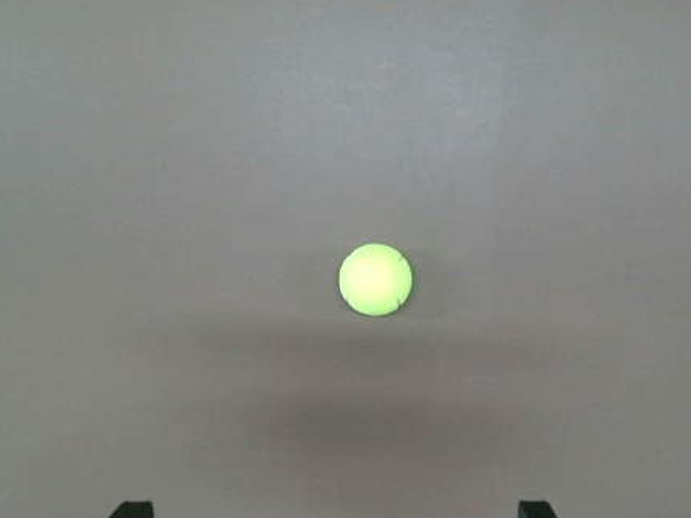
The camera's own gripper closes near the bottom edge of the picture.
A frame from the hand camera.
what's the side-to-side gap from the fingers to the tennis ball seen at (377,278)
Answer: Right by 10mm.
How far forward, along the gripper's axis, is the tennis ball seen at (377,278) from the tips of the jaws?
Answer: 383mm.
